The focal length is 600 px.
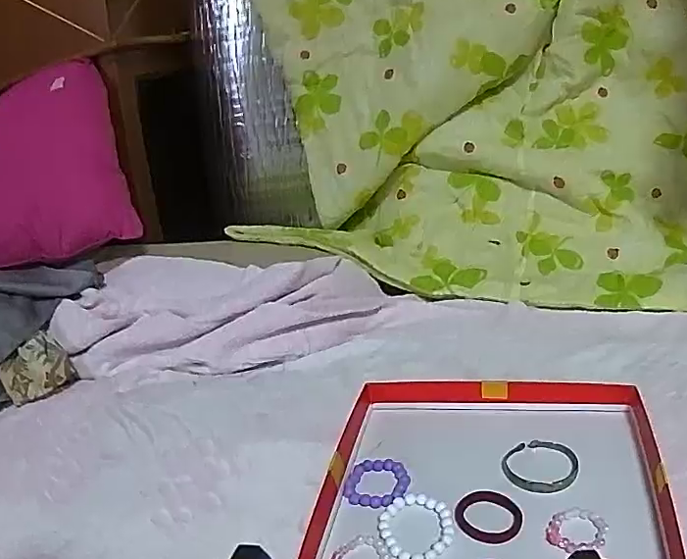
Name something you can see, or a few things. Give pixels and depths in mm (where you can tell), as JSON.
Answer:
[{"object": "dark maroon ring", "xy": [487, 515]}, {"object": "grey-green bangle", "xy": [539, 466]}, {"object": "purple bead bracelet", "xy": [374, 481]}, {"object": "green clover quilt", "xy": [480, 32], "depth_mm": 929}, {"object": "white bead bracelet", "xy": [417, 530]}]

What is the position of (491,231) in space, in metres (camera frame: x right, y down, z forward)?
(0.228, -0.078, 0.924)

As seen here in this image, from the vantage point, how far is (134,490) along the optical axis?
51.7cm

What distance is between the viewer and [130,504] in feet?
1.636

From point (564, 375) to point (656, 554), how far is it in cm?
26.6

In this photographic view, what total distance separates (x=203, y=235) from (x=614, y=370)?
90.0 cm

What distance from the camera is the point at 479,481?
1.507 feet

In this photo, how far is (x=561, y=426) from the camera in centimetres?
51.2

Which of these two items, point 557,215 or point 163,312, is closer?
point 163,312

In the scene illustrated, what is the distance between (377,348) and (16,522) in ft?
1.491

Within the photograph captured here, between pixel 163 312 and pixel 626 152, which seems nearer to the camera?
pixel 163 312

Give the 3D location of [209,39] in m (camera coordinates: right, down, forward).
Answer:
(-0.281, -0.500, 1.156)

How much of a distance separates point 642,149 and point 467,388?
1.973ft

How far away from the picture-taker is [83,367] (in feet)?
2.621

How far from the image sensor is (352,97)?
1.039 m

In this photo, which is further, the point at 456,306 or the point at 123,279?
the point at 123,279

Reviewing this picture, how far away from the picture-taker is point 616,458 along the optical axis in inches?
18.04

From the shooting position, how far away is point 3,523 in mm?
495
